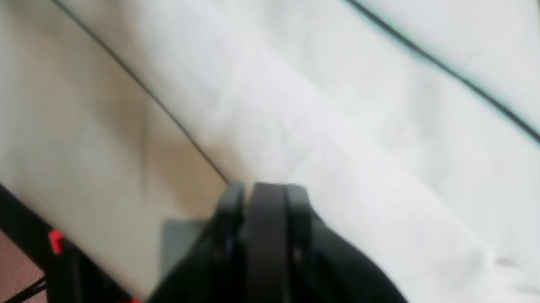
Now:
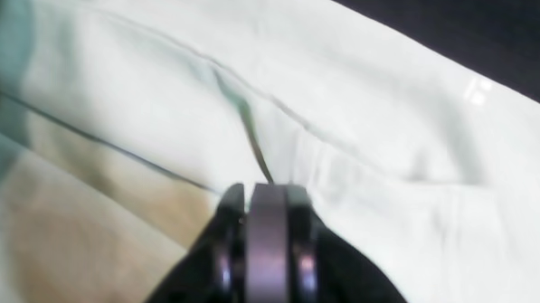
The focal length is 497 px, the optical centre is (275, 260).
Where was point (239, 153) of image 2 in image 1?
[506, 48]
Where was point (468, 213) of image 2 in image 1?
out of view
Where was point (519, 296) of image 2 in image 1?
out of view
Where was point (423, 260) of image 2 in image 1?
out of view
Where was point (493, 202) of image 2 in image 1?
out of view
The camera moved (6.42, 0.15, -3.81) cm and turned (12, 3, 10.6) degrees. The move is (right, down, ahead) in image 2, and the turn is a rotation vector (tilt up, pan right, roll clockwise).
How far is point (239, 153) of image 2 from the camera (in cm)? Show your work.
In image 1: (506, 48)
Lens distortion: small
Without the rotation = (506, 48) rotated by (-12, -3, -10.6) degrees = (431, 133)
Shift in x = 431 - 239 = 192 px
Pixels from centre = 431 - 275 = 156 px
Depth = (focal length * move right - pixels from centre * move ahead) / shift = (497 * 6.42 - 156 * (-3.81)) / 192 = (3190.74 - (-594.36)) / 192 = 3785.1 / 192 = 19.7 cm
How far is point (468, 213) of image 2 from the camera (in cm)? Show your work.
In image 1: out of view, so can't triangulate
Estimated depth ~ 18.6 cm
